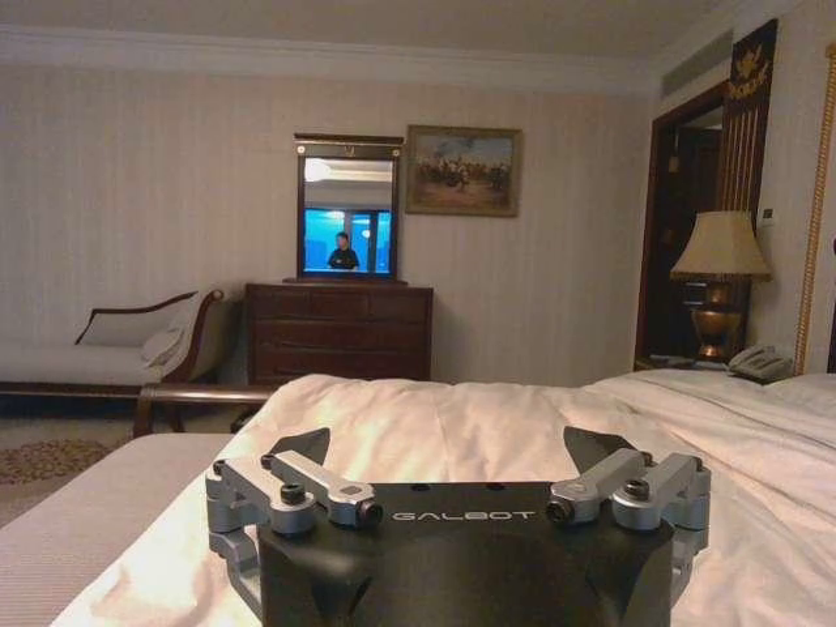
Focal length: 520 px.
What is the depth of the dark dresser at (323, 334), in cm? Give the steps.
True size ≈ 110.6 cm
Edges: (248, 334), (430, 334)
Apparent size = 430 − 248 = 182 px
Distance = focal length × true size ÷ apparent size = 520 × 110.6 ÷ 182 = 316.0 cm
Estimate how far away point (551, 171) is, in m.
3.628
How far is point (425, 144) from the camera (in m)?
3.533
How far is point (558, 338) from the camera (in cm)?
375.1
